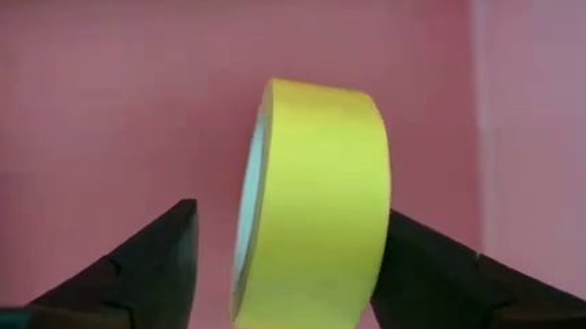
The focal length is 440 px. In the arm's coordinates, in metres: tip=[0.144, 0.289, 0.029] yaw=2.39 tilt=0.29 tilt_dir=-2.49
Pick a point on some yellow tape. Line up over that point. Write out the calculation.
Yellow tape: pixel (311, 210)
Spot straight below the gripper: (274, 214)
Gap right in the picture: about 0.004 m
Gap up in the picture: about 0.008 m
Picture right, in the arm's axes = (cos(yaw), sin(yaw)) = (cos(2.39), sin(2.39)) = (-0.731, 0.683)
Picture up, in the arm's axes = (-sin(yaw), cos(yaw)) = (-0.683, -0.731)
Move = gap right * picture right + gap up * picture up = 0.004 * (-0.731, 0.683) + 0.008 * (-0.683, -0.731) = (-0.008, -0.003) m
New position = tip + move = (0.144, 0.289) + (-0.008, -0.003) = (0.136, 0.286) m
Length of the move = sqrt((-0.008)^2 + (-0.003)^2) = 0.009 m
Lined up before the move (within 0.02 m)? 0.009 < 0.02, so yes
